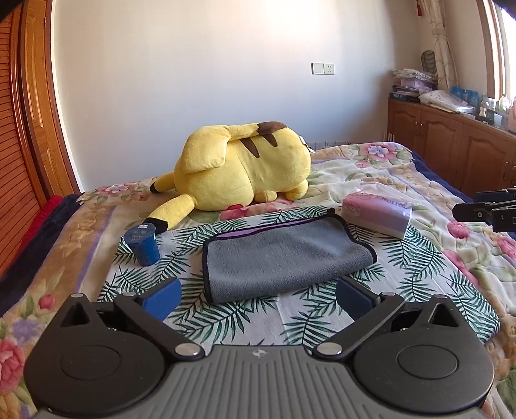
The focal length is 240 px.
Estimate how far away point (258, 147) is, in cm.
62.4
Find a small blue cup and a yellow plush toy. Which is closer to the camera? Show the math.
Small blue cup: at (143, 244), depth ~ 40.7 cm
Yellow plush toy: at (239, 174), depth ~ 61.1 cm
Compare the depths: 40.7 < 61.1
Closer to the camera: small blue cup
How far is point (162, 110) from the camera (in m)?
1.368
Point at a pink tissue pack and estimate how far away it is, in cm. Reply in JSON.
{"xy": [377, 213], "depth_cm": 46.0}
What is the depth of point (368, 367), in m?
0.050
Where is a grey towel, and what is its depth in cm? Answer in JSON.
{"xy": [284, 258], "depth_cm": 42.1}
